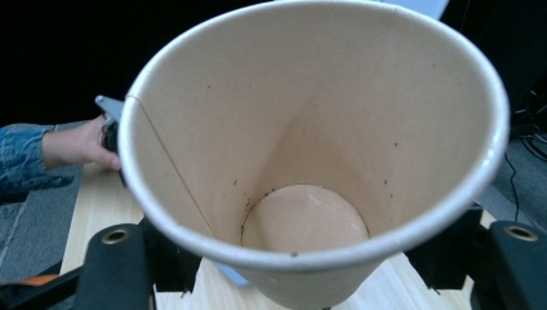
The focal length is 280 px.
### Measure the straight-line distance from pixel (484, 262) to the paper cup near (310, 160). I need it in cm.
~9.4 cm

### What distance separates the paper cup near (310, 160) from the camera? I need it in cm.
~15.2 cm

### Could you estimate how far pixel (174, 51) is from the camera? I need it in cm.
~7.9 cm

